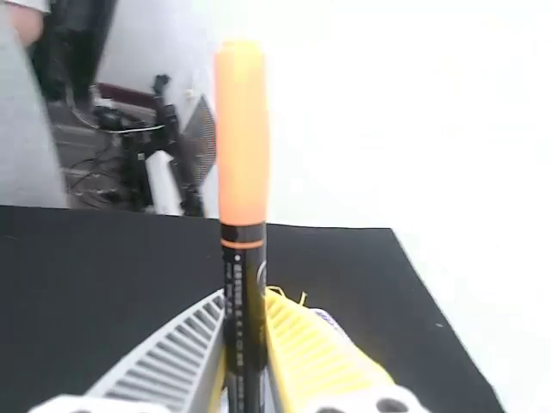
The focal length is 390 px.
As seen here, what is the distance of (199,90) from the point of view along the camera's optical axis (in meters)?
1.148

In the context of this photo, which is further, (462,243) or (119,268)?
(462,243)

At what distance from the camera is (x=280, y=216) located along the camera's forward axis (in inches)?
34.86

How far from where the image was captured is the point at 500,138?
1.786 feet

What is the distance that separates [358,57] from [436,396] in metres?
0.563

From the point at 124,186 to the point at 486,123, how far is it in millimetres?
906

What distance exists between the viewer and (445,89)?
0.602 meters

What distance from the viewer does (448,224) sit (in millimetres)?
606

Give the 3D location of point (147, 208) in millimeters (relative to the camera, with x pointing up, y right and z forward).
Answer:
(-19, -316, 1045)

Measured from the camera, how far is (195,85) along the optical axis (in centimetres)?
116.5

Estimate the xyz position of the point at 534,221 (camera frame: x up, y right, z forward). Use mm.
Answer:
(-26, 353, 517)

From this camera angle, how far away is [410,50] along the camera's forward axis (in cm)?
64.4

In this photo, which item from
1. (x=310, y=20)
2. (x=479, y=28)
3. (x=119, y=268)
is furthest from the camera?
(x=310, y=20)

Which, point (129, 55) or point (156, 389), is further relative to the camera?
point (129, 55)

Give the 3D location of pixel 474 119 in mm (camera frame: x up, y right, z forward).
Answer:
(119, 302, 570)

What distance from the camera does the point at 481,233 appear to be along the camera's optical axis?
0.569 meters

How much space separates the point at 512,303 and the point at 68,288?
0.554m

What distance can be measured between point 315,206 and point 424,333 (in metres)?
0.333

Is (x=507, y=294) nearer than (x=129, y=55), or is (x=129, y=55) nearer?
(x=507, y=294)

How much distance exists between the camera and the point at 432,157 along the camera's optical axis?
0.623 meters

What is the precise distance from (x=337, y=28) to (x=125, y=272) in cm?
61.1

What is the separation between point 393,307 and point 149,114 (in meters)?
0.991

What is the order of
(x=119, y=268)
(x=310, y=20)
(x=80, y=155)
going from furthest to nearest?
(x=80, y=155) > (x=310, y=20) > (x=119, y=268)
